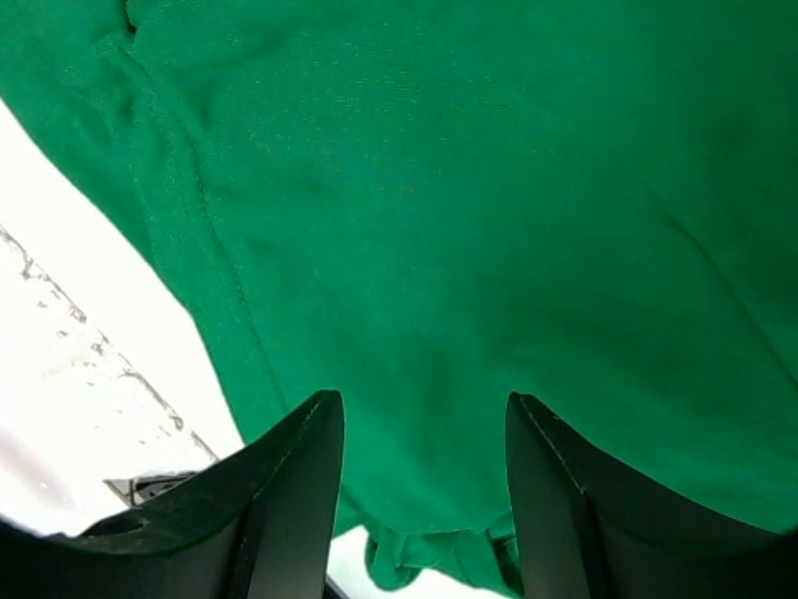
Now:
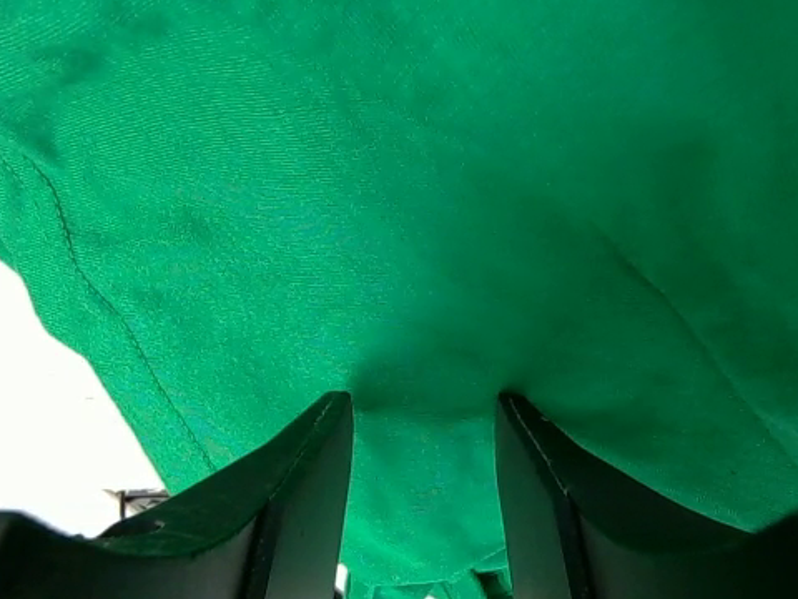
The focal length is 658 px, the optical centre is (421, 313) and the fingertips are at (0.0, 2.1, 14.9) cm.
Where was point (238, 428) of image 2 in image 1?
[314, 369]
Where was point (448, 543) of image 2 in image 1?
[479, 490]
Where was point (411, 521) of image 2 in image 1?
[451, 466]
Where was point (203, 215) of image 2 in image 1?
[322, 177]
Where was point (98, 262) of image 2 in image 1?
[224, 212]
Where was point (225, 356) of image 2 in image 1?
[315, 303]
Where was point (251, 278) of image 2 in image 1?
[352, 233]
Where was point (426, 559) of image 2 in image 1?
[459, 506]
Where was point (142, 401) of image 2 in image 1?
[233, 342]
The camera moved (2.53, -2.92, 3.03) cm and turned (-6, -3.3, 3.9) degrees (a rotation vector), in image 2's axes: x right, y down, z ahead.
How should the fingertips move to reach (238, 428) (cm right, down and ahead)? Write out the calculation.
Same point in image 1: (314, 369)
Lens distortion: small
Corrected for the turn = (314, 369) rotated by (6, 3.3, -3.9) degrees = (355, 306)
Parallax in y = 306 - 428 = -122 px
Pixels from centre = 306 - 313 = -7 px
Depth = (focal length · move down - pixels from centre · move ahead) / parallax = (658 · (-2.92) - (-7) · 3.03) / (-122) = (-1921.36 - (-21.21)) / (-122) = -1900.15 / (-122) = 15.6 cm
Right of the camera = (x - centre x) · depth / focal length = (238 - 421) · 15.6 / 658 = -4.3 cm
Down from the camera = (y - centre y) · depth / focal length = (428 - 313) · 15.6 / 658 = 2.7 cm
Offset = (right, down, depth) - fingertips = (-4.3, 2.7, 15.6) - (0.0, 2.1, 14.9) = (-4.3, 0.6, 0.7) cm
Between the fingers? maybe
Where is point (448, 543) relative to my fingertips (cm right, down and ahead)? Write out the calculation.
Same point in image 1: (479, 490)
Lens distortion: small
Corrected for the turn = (479, 490) rotated by (6, 3.3, -3.9) degrees = (525, 413)
Parallax in y = 413 - 543 = -130 px
Pixels from centre = 413 - 313 = 100 px
Depth = (focal length · move down - pixels from centre · move ahead) / parallax = (658 · (-2.92) - 100 · 3.03) / (-130) = (-1921.36 - 303) / (-130) = -2224.36 / (-130) = 17.1 cm
Right of the camera = (x - centre x) · depth / focal length = (448 - 421) · 17.1 / 658 = 0.7 cm
Down from the camera = (y - centre y) · depth / focal length = (543 - 313) · 17.1 / 658 = 6.0 cm
Offset = (right, down, depth) - fingertips = (0.7, 6.0, 17.1) - (0.0, 2.1, 14.9) = (0.7, 3.9, 2.2) cm
Between the fingers? no
